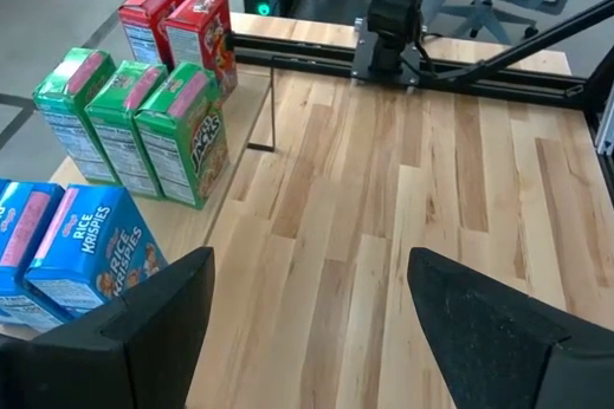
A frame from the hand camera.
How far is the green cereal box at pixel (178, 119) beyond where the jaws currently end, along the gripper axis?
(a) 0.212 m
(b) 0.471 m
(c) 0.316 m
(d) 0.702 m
a
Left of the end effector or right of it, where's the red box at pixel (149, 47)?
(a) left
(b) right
a
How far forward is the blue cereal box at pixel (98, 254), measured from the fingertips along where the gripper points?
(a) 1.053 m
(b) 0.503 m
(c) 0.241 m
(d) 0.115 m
d
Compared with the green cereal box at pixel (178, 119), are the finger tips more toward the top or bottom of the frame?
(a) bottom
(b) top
a
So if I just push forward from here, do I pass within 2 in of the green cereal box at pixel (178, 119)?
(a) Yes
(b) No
b
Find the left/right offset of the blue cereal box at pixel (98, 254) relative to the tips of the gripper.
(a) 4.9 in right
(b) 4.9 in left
b
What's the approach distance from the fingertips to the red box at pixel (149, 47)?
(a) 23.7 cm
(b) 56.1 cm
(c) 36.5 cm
c
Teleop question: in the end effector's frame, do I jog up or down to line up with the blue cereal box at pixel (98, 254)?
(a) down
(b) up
a
